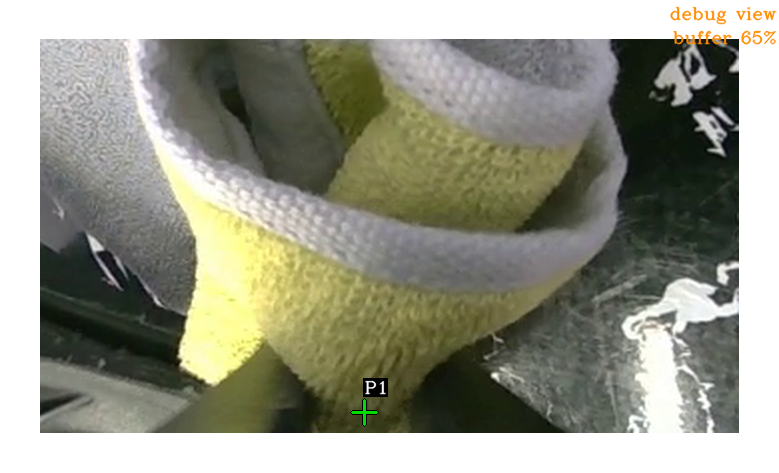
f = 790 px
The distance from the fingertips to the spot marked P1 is 0.05 metres.
